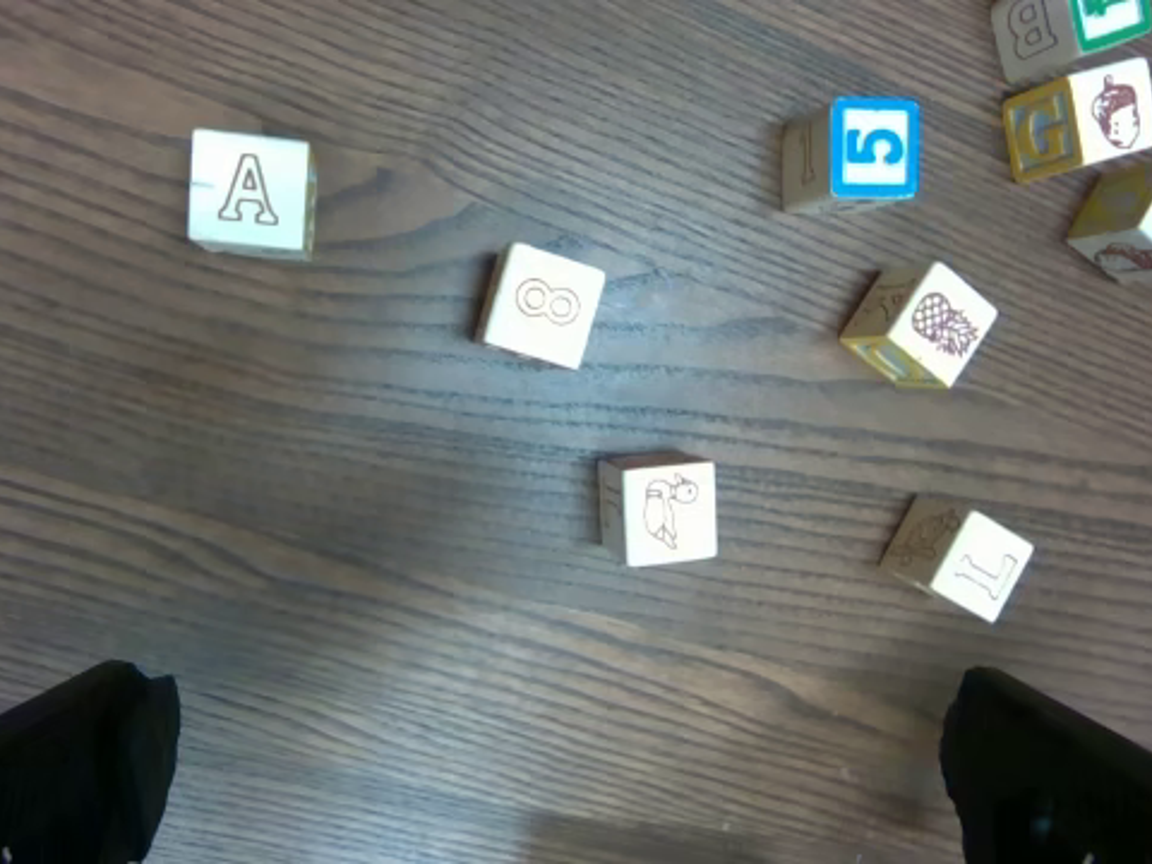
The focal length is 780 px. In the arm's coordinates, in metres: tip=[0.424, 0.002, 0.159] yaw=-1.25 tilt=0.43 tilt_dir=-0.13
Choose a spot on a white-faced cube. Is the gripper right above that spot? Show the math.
White-faced cube: at (255, 171)
Going straight down, the gripper lands at: (432, 500)
Offset right in the picture ≈ -0.049 m
Offset up in the picture ≈ 0.095 m
Picture right, in the arm's axes = (cos(yaw), sin(yaw)) = (cos(-1.25), sin(-1.25)) = (0.315, -0.949)
Picture up, in the arm's axes = (-sin(yaw), cos(yaw)) = (0.949, 0.315)
Move = offset right · picture right + offset up · picture up = -0.049 · (0.315, -0.949) + 0.095 · (0.949, 0.315) = (0.075, 0.076) m
New position = tip + move = (0.424, 0.002) + (0.075, 0.076) = (0.499, 0.078) m
Length of the move = √(0.075² + 0.076²) = 0.107 m
Lined up (within 0.02 m)? 0.107 ≥ 0.02, so no
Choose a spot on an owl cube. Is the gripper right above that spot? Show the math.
Owl cube: at (922, 322)
Going straight down, the gripper lands at: (432, 500)
Offset right in the picture ≈ 0.155 m
Offset up in the picture ≈ 0.060 m
Picture right, in the arm's axes = (cos(yaw), sin(yaw)) = (cos(-1.25), sin(-1.25)) = (0.315, -0.949)
Picture up, in the arm's axes = (-sin(yaw), cos(yaw)) = (0.949, 0.315)
Move = offset right · picture right + offset up · picture up = 0.155 · (0.315, -0.949) + 0.060 · (0.949, 0.315) = (0.106, -0.128) m
New position = tip + move = (0.424, 0.002) + (0.106, -0.128) = (0.530, -0.126) m
Length of the move = √(0.106² + (-0.128)²) = 0.166 m
Lined up (within 0.02 m)? 0.166 ≥ 0.02, so no
